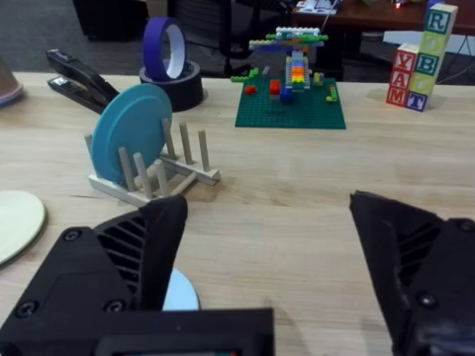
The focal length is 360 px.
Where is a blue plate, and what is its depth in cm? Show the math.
Pixel: (129, 124)
Endpoints: (108, 179), (155, 85)
Size in the image = √((155 - 108)² + (179 - 85)²) = 105 px
Real size ≈ 11.0 cm
Distance from the camera = focal length · real size / size in the image = 360 · 11.0 / 105 = 37.7 cm
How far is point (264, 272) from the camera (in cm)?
33.5
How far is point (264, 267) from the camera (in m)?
0.340
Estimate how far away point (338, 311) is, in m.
0.306
